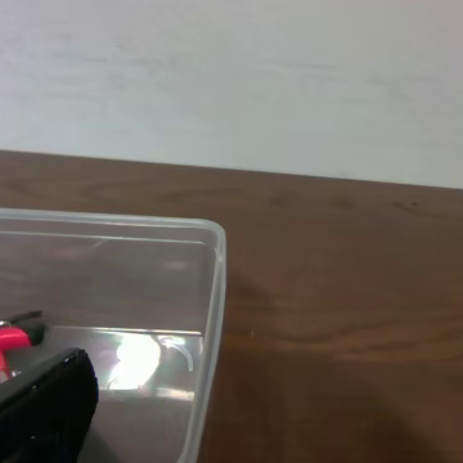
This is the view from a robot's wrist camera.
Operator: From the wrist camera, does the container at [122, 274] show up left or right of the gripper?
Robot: left
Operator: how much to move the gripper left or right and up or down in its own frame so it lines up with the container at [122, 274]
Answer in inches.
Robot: 4.6 left, 3.2 down
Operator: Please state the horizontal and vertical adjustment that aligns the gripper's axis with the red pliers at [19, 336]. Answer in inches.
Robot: 6.7 left, 4.0 down
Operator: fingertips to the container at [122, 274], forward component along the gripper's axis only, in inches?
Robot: 7.3
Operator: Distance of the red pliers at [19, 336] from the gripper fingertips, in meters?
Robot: 0.244
